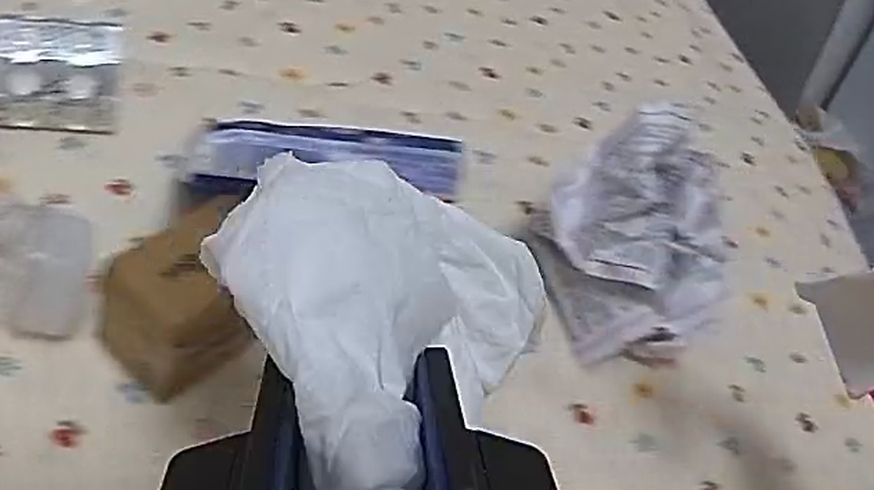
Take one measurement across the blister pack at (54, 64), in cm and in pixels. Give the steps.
Actual size ≈ 3.5 cm
Opposite edges: (50, 131), (57, 20)
Size in the image = √((57 − 50)² + (131 − 20)²) = 111 px
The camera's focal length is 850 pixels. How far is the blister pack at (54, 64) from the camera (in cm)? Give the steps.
Distance = focal length × actual size ÷ size in the image = 850 × 3.5 ÷ 111 = 26.8 cm
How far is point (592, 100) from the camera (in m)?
0.372
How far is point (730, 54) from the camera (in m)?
0.469
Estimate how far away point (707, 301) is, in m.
0.238
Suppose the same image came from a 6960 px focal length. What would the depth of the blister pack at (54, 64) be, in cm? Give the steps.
Distance = focal length × actual size ÷ size in the image = 6960 × 3.5 ÷ 111 = 219.5 cm
